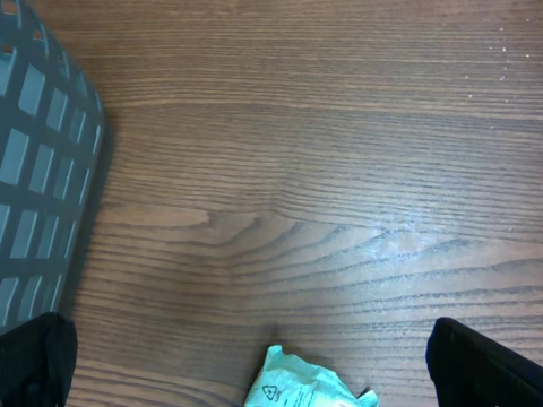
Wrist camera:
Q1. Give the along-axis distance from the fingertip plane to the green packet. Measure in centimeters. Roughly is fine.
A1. about 9 cm

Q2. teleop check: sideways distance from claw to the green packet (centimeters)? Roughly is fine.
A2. 3 cm right

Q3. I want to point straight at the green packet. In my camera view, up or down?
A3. down

